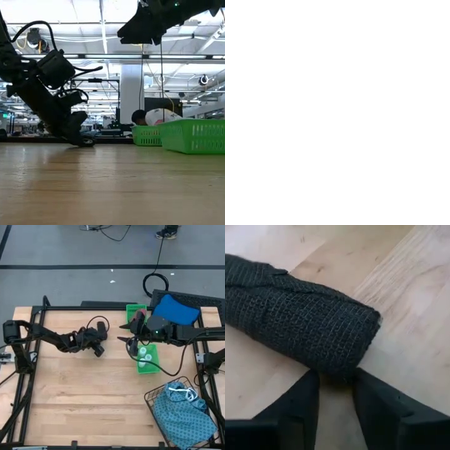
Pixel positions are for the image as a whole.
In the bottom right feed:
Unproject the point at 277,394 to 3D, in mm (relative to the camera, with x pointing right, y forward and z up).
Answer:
(-33, 108, -32)

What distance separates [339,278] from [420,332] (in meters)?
0.07

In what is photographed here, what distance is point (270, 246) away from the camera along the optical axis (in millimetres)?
161

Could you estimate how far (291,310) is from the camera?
0.300 ft

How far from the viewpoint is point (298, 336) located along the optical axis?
3.57 inches

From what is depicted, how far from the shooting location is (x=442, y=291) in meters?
0.15

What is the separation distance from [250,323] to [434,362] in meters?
0.10

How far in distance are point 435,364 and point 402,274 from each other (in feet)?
0.23

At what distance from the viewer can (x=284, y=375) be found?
0.372ft

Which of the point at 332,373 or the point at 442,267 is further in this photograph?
the point at 442,267

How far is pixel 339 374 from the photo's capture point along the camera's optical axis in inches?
3.76

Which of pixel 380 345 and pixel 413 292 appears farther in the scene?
pixel 413 292

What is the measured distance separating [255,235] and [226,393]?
13.3cm

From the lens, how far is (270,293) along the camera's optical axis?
93 mm

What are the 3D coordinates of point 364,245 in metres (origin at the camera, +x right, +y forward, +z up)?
(0.021, 0.166, 0.074)

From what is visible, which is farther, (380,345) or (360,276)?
(360,276)

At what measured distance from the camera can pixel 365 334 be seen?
9.3cm

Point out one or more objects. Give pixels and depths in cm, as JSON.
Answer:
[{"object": "black roll", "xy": [280, 313], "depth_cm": 9.1}]
